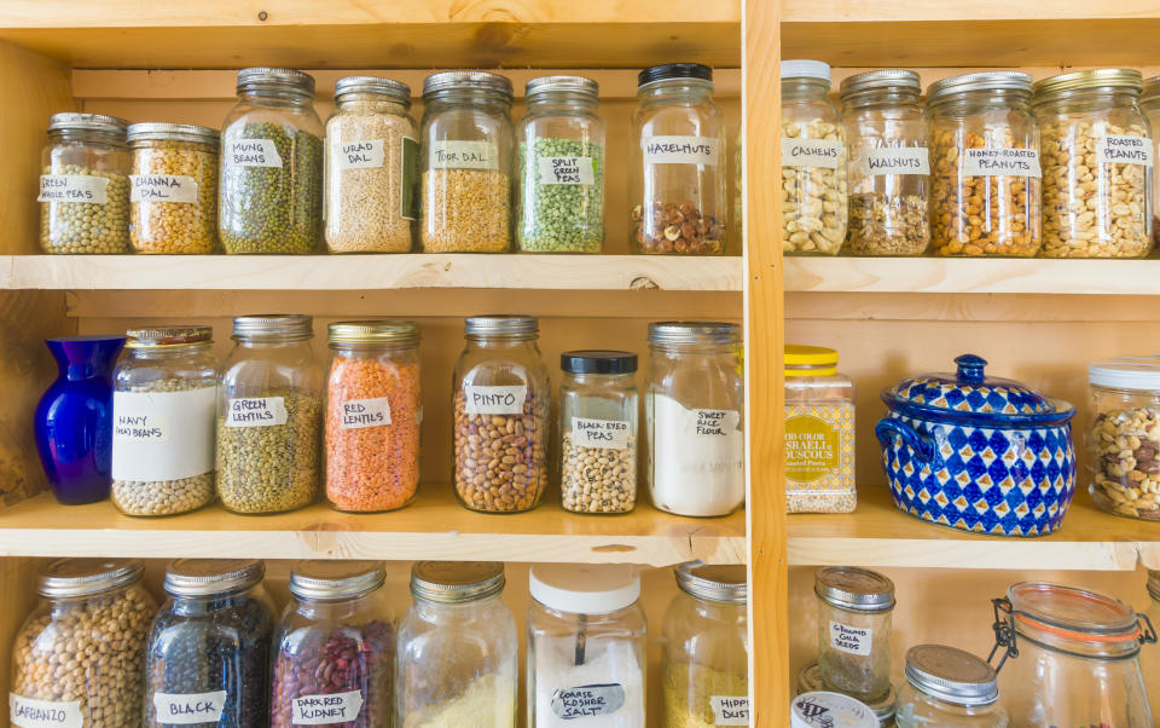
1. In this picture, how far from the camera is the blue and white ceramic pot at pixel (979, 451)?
Approximately 65.7 centimeters.
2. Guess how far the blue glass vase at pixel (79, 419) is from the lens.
71.2 centimeters from the camera.
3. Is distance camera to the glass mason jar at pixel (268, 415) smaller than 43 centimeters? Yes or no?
no
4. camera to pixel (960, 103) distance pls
Around 69.3 centimeters.
